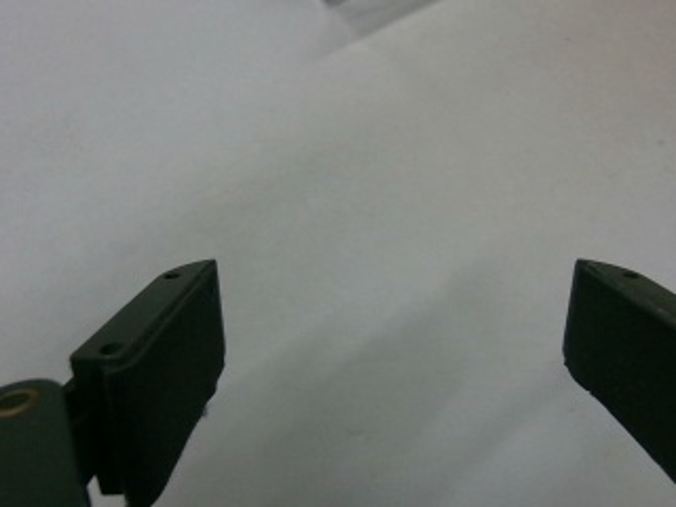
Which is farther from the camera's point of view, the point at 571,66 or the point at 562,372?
the point at 571,66

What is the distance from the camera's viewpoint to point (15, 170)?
6.67 inches

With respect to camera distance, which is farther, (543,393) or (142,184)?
(142,184)

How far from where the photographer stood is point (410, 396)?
0.13 m

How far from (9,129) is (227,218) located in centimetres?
9.5

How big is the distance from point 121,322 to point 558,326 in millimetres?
122

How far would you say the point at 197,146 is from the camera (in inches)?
6.68

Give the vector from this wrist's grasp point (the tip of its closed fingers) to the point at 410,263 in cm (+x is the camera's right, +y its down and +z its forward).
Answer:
(0.9, -0.4, 3.6)

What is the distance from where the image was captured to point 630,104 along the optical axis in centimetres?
17.3

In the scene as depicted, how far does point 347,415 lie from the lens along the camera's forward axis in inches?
5.12

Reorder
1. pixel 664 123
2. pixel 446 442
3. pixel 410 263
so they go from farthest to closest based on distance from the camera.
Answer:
1. pixel 664 123
2. pixel 410 263
3. pixel 446 442

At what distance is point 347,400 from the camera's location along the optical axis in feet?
0.43

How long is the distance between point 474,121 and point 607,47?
0.07 metres

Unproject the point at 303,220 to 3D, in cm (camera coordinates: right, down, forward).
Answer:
(-1.2, -1.1, 15.6)

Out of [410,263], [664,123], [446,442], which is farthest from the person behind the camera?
[664,123]

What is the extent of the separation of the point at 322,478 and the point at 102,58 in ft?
0.59

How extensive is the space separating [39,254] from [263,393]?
0.09 metres

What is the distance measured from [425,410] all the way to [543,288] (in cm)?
5.5

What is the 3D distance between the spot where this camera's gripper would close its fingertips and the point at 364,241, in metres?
0.04

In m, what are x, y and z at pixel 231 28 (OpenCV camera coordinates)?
(-0.044, -0.094, 0.194)

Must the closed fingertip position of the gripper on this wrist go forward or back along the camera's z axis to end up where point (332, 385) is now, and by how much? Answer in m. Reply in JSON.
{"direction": "forward", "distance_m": 0.021}

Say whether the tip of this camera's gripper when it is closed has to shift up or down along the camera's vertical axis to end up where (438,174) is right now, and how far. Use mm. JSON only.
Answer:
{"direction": "up", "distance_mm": 36}

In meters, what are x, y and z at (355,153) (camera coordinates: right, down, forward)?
(0.007, -0.036, 0.166)

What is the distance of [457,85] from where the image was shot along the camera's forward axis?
0.584 ft

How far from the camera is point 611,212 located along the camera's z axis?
0.508ft

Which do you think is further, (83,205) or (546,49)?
(546,49)

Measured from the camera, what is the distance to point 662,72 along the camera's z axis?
179 millimetres
